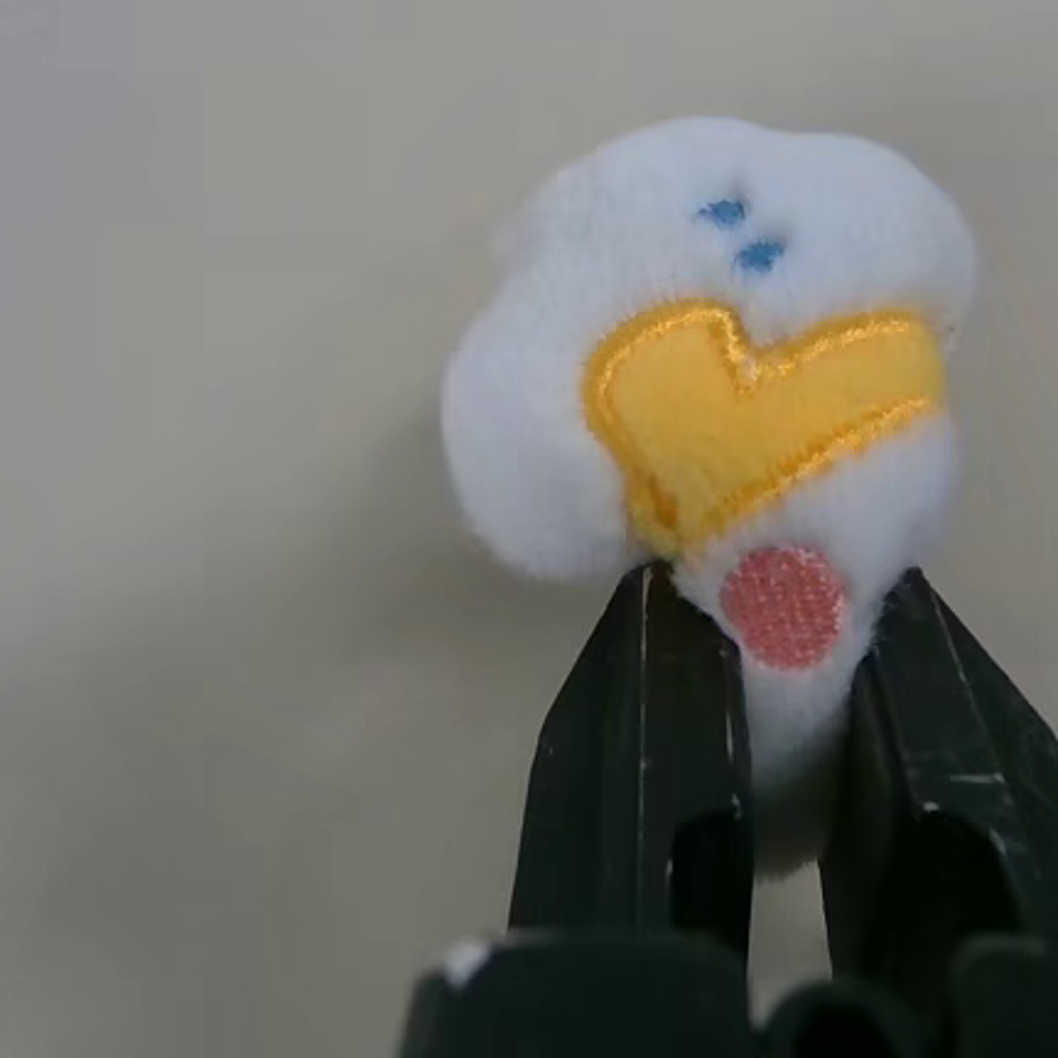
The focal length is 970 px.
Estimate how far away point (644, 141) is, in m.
0.091
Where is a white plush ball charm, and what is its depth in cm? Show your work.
Location: (715, 325)
Edges: (449, 364), (929, 545)
Span in pixels = sqrt((929 - 449)**2 + (545 - 364)**2) = 513 px
Actual span ~ 4.5 cm
Distance from the camera = focal length * actual span / span in pixels = 970 * 4.5 / 513 = 8.5 cm
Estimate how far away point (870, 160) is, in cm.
9.1
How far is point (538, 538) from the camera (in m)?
0.085
